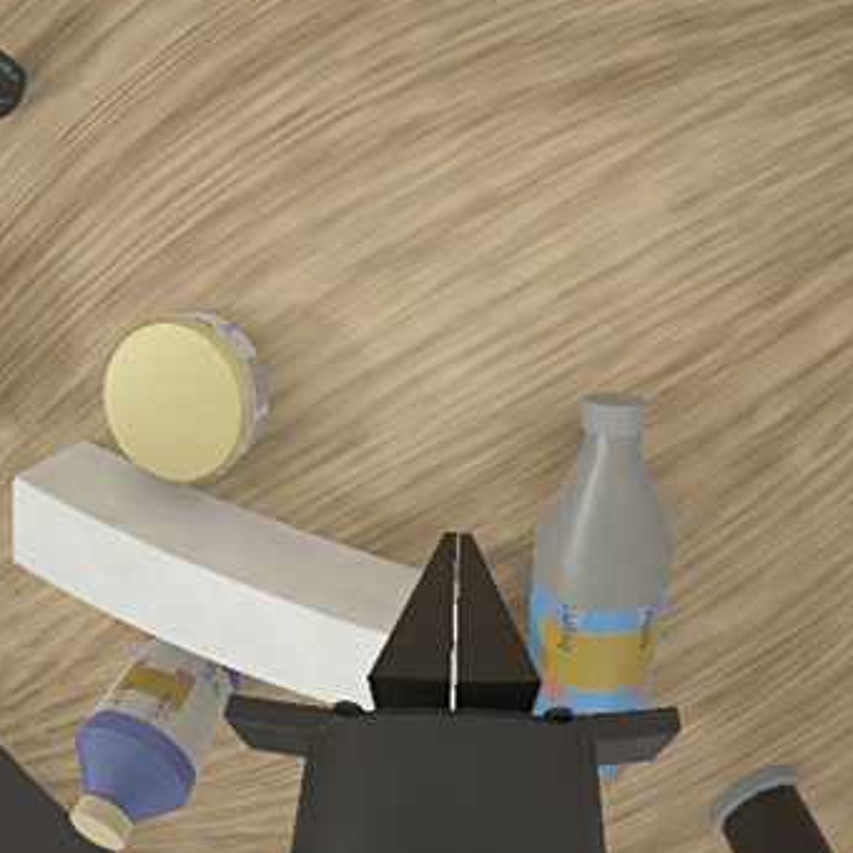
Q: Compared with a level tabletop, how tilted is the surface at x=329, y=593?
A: 90 degrees.
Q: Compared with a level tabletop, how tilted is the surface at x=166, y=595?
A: 0 degrees.
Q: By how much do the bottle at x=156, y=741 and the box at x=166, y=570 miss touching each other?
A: 5 centimetres.
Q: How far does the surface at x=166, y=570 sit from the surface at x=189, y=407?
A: 8 centimetres.
